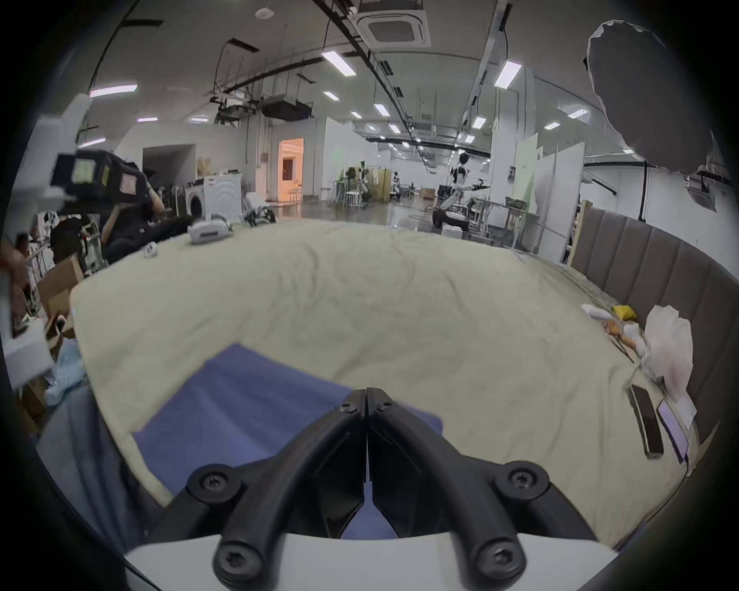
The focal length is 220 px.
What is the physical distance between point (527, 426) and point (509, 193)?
19.808 ft

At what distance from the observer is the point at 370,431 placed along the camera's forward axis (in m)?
0.08

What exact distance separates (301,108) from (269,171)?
96.55 inches

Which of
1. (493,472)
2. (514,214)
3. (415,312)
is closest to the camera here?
(493,472)

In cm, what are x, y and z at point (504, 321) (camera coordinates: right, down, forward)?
(25.1, 4.8, 36.0)

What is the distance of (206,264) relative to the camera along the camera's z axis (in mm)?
490

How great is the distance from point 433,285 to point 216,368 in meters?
0.43

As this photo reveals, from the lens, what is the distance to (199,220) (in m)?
0.67

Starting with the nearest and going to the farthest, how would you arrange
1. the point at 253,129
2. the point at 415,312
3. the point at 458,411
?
the point at 458,411, the point at 415,312, the point at 253,129

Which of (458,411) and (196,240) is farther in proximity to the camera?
(196,240)

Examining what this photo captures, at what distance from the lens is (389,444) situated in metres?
0.07

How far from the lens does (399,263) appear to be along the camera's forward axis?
22.77 inches

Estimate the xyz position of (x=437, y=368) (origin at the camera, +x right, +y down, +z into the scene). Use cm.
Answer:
(8.4, 9.0, 25.4)

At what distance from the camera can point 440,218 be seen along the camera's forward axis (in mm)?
3709

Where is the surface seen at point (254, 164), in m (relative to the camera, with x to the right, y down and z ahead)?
(-3.840, -4.368, 5.753)

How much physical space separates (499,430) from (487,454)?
33 millimetres

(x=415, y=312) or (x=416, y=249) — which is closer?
(x=415, y=312)

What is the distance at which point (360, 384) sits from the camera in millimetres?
226

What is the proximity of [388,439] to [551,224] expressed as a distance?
11.569ft

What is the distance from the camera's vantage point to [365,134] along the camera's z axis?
19.955 feet

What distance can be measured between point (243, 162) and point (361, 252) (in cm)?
802.8

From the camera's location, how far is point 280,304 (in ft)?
1.16

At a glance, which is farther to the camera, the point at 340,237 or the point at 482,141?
the point at 482,141
